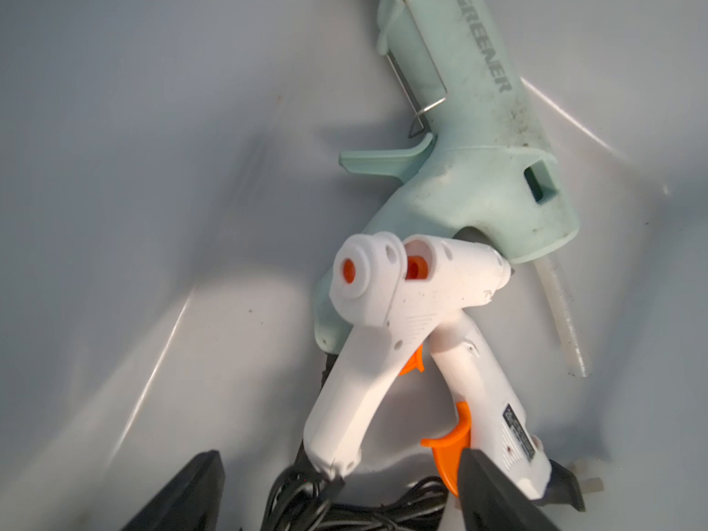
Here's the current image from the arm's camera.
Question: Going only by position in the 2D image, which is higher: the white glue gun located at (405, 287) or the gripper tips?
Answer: the white glue gun located at (405, 287)

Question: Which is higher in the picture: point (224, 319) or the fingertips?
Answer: point (224, 319)

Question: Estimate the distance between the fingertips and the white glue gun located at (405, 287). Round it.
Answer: 5 cm

